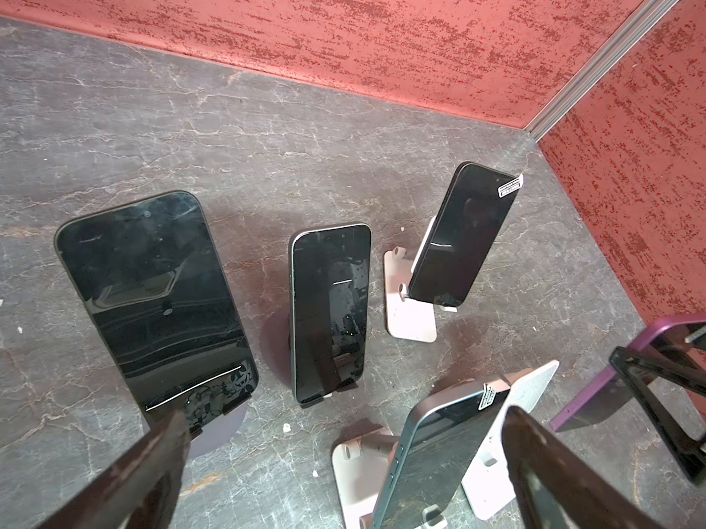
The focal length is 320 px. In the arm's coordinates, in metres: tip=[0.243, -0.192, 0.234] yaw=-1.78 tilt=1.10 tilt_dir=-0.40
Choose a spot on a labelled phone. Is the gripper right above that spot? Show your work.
Labelled phone: pixel (459, 234)
Where the gripper would land: (253, 456)
Offset right in the image ≈ 0.163 m
Offset up in the image ≈ 0.179 m
Image right, in the arm's axes = (cos(yaw), sin(yaw)) = (cos(-1.78), sin(-1.78)) = (-0.208, -0.978)
Image up, in the arm's axes = (-sin(yaw), cos(yaw)) = (0.978, -0.208)
Move = offset right * image right + offset up * image up = 0.163 * (-0.208, -0.978) + 0.179 * (0.978, -0.208) = (0.141, -0.197) m
New position = tip + move = (0.243, -0.192) + (0.141, -0.197) = (0.384, -0.389) m
Distance to move = sqrt(0.141^2 + (-0.197)^2) = 0.242 m
Lined up (within 0.02 m)? 0.242 >= 0.02, so no
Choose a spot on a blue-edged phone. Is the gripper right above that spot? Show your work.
Blue-edged phone: pixel (425, 453)
Where the gripper would land: (253, 456)
Offset right in the image ≈ 0.080 m
Offset up in the image ≈ -0.002 m
Image right, in the arm's axes = (cos(yaw), sin(yaw)) = (cos(-1.78), sin(-1.78)) = (-0.208, -0.978)
Image up, in the arm's axes = (-sin(yaw), cos(yaw)) = (0.978, -0.208)
Move = offset right * image right + offset up * image up = 0.080 * (-0.208, -0.978) + (-0.002) * (0.978, -0.208) = (-0.019, -0.078) m
New position = tip + move = (0.243, -0.192) + (-0.019, -0.078) = (0.224, -0.270) m
Distance to move = sqrt((-0.019)^2 + (-0.078)^2) = 0.080 m
Lined up (within 0.02 m)? 0.080 >= 0.02, so no
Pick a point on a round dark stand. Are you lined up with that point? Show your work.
Round dark stand: pixel (225, 434)
Where the gripper would land: (253, 456)
Offset right in the image ≈ -0.026 m
Offset up in the image ≈ 0.016 m
Image right, in the arm's axes = (cos(yaw), sin(yaw)) = (cos(-1.78), sin(-1.78)) = (-0.208, -0.978)
Image up, in the arm's axes = (-sin(yaw), cos(yaw)) = (0.978, -0.208)
Move = offset right * image right + offset up * image up = -0.026 * (-0.208, -0.978) + 0.016 * (0.978, -0.208) = (0.021, 0.022) m
New position = tip + move = (0.243, -0.192) + (0.021, 0.022) = (0.264, -0.170) m
Distance to move = sqrt(0.021^2 + 0.022^2) = 0.030 m
Lined up (within 0.02 m)? 0.030 >= 0.02, so no
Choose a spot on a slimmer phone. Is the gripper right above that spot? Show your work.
Slimmer phone: pixel (329, 307)
Where the gripper would land: (253, 456)
Offset right in the image ≈ 0.034 m
Offset up in the image ≈ 0.094 m
Image right, in the arm's axes = (cos(yaw), sin(yaw)) = (cos(-1.78), sin(-1.78)) = (-0.208, -0.978)
Image up, in the arm's axes = (-sin(yaw), cos(yaw)) = (0.978, -0.208)
Move = offset right * image right + offset up * image up = 0.034 * (-0.208, -0.978) + 0.094 * (0.978, -0.208) = (0.085, -0.053) m
New position = tip + move = (0.243, -0.192) + (0.085, -0.053) = (0.328, -0.245) m
Distance to move = sqrt(0.085^2 + (-0.053)^2) = 0.100 m
Lined up (within 0.02 m)? 0.100 >= 0.02, so no
